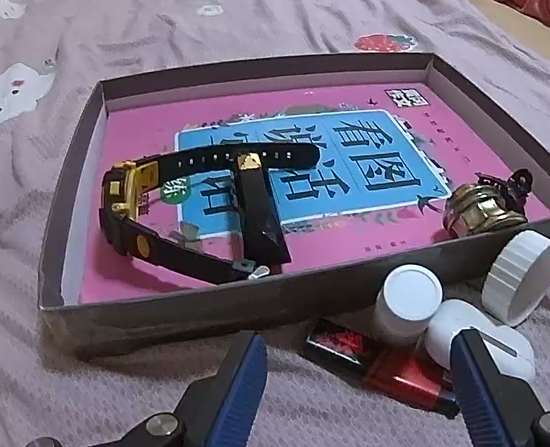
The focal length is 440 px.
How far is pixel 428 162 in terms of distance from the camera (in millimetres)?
286

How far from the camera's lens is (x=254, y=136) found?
307mm

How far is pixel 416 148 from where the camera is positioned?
0.297 metres

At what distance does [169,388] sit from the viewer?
182 millimetres

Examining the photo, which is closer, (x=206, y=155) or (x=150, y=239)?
(x=150, y=239)

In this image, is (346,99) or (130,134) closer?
(130,134)

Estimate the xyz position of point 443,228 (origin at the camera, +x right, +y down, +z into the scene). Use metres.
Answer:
(0.097, 0.003, 0.237)

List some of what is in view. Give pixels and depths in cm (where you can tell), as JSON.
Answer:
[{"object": "small white bottle", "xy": [406, 299], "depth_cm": 16.9}, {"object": "white jar lid", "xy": [522, 274], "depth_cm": 17.7}, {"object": "white earbud case", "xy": [498, 341]}, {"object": "brass knob", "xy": [483, 210], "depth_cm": 19.9}, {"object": "shallow grey box", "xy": [198, 306], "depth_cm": 17.9}]

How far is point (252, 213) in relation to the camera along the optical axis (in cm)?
21.9

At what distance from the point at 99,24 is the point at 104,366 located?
47.8 cm

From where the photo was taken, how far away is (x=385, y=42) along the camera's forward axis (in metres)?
0.469

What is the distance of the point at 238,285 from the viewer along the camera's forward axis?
6.88 inches

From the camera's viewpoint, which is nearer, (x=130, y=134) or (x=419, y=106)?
(x=130, y=134)

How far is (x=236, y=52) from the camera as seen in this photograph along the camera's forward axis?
1.416 feet

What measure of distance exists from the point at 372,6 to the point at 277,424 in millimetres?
565

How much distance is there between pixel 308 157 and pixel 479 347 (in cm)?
19.2

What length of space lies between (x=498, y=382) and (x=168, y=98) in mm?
325

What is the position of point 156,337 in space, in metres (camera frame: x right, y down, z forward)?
(-0.056, 0.051, 0.189)
